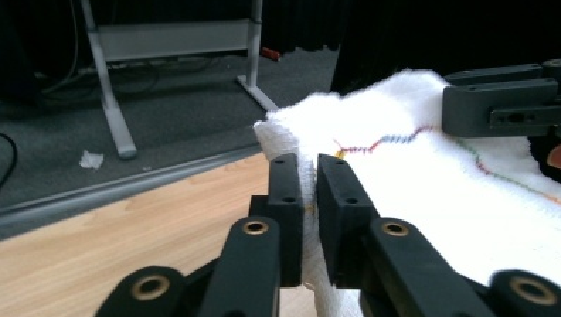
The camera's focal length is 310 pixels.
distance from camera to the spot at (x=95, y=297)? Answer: approximately 0.25 meters
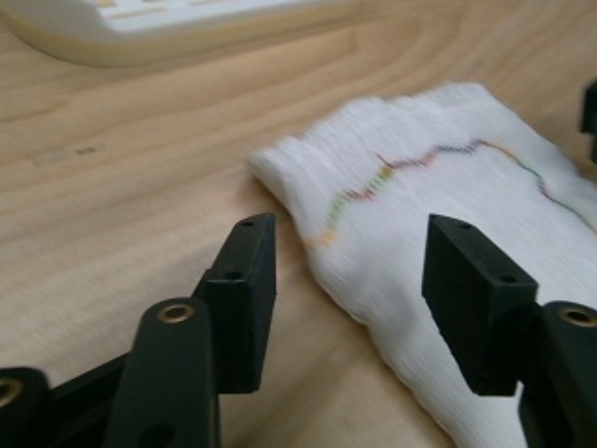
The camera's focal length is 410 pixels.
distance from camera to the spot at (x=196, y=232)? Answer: approximately 0.12 meters
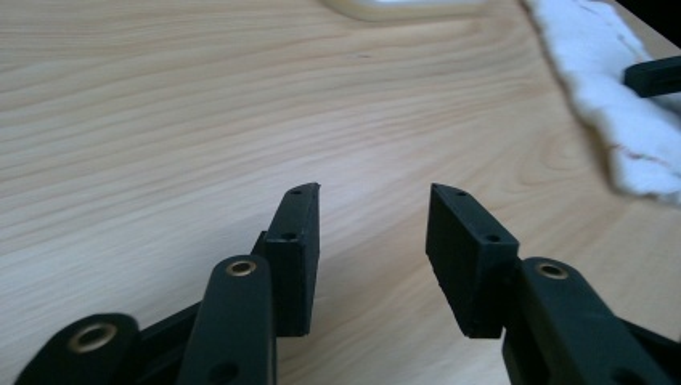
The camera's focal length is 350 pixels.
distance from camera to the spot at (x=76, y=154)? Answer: approximately 0.15 meters
